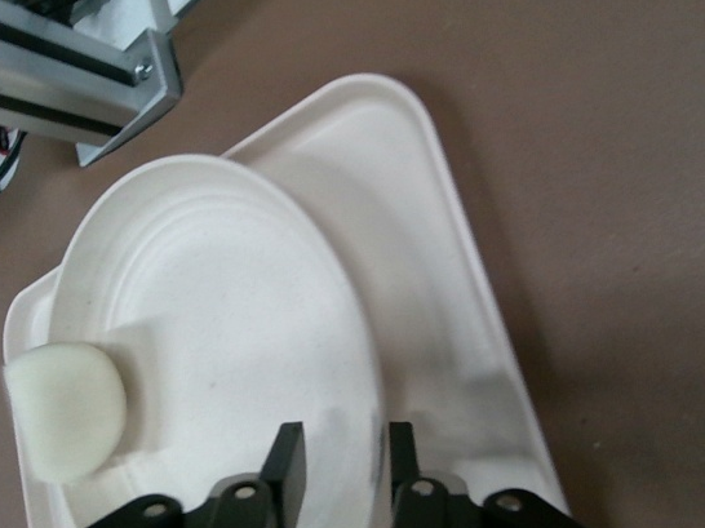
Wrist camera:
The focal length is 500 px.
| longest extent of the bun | 2.4 in. |
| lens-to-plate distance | 8.7 in. |
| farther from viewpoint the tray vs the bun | The bun. |
